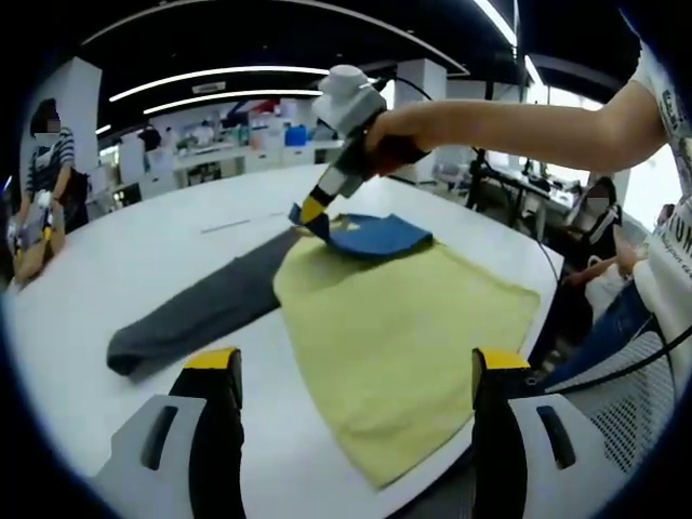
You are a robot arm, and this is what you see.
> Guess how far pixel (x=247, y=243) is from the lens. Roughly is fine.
Approximately 16 inches.
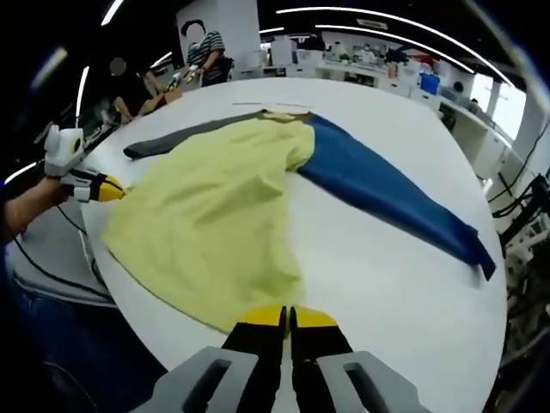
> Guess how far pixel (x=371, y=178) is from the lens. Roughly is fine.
Approximately 9 inches.
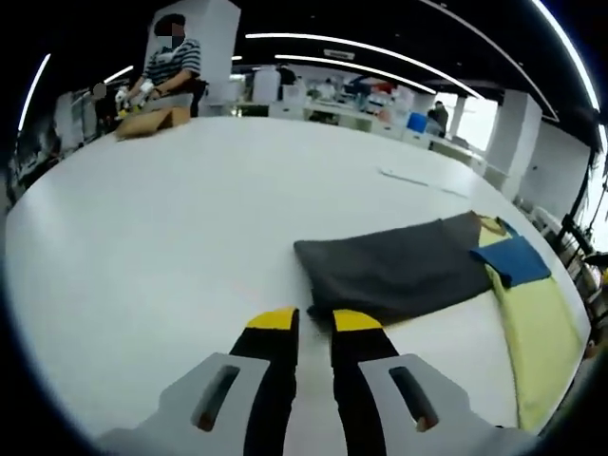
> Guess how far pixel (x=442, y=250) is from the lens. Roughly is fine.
Approximately 9 inches.
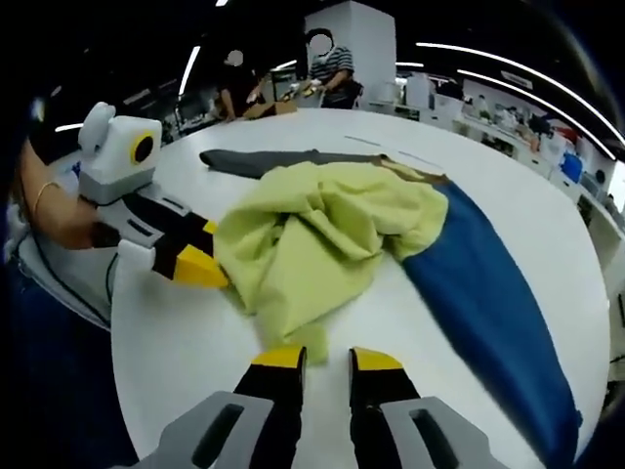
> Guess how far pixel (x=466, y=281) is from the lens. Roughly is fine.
Approximately 6 inches.
